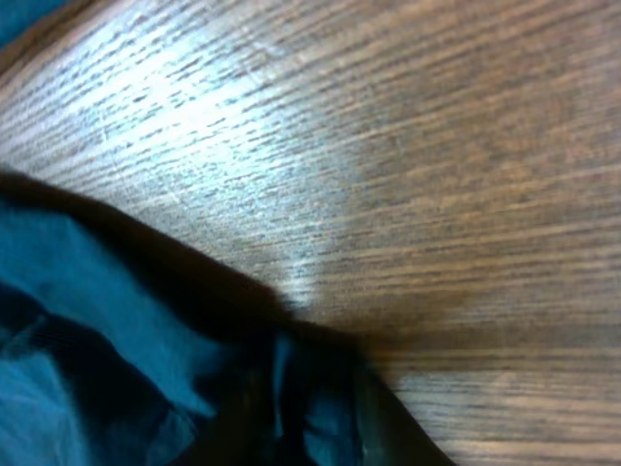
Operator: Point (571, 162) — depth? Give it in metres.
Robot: 0.069 metres
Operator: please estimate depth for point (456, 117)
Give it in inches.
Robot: 2.9 inches
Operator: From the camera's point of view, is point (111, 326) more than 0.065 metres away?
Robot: yes
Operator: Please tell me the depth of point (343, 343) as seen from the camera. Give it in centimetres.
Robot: 10.3 centimetres
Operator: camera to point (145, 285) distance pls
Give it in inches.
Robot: 4.1 inches
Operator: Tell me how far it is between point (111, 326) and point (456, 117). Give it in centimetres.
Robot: 10.0 centimetres
